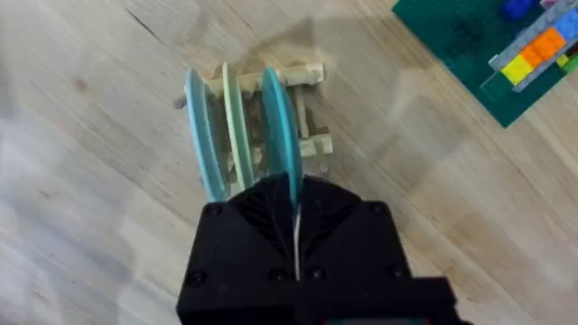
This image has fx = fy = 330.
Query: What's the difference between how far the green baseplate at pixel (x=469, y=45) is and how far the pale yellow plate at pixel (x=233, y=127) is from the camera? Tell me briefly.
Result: 8.2 centimetres farther.
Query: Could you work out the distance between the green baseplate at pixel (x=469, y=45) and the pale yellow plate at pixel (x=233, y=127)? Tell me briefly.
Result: Just about 22.7 centimetres.
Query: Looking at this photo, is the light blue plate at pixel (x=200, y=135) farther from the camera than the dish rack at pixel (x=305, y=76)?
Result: No
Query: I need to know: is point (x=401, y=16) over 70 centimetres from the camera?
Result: No
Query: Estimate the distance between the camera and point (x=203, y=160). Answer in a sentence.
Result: It's 21.2 centimetres away.
